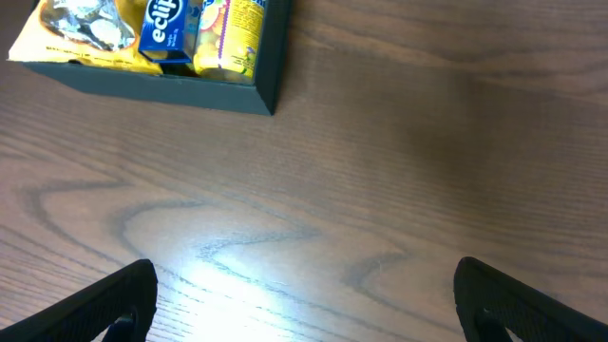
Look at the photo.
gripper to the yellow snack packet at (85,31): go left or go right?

Left

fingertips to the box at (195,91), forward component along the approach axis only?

19.0cm

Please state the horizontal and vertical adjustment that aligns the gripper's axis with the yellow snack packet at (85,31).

Left: 17.1cm; up: 7.0cm

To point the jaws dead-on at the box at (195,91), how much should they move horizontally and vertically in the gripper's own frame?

Left: 9.0cm; up: 2.3cm

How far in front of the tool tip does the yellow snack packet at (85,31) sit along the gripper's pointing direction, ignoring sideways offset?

19.1cm

